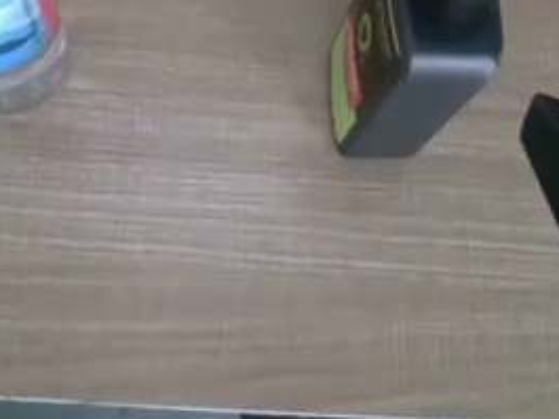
Question: Which one is less deep in the scene, the spot at pixel (374, 142) or the small black bottle at (418, 47)?
Answer: The small black bottle at (418, 47)

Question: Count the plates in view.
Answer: none

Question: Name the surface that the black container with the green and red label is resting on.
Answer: a wood-grain tabletop

Question: How far is the small black bottle at (418, 47) away from the spot at pixel (401, 15)?
Answer: Approximately 1.2 cm

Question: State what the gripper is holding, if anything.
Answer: nothing

